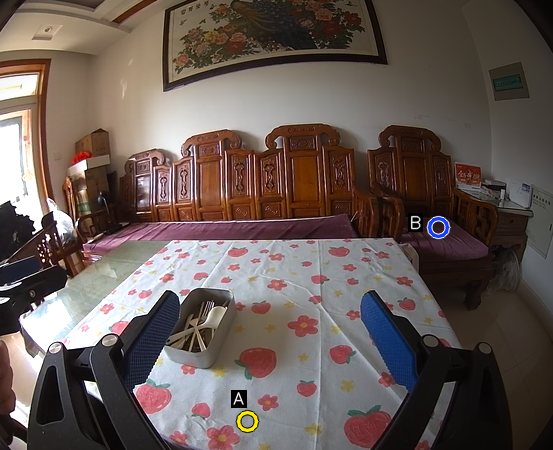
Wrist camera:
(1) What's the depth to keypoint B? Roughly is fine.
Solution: 1124 millimetres
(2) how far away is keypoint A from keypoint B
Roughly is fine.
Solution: 1397 millimetres
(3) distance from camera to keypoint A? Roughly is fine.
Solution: 254 millimetres
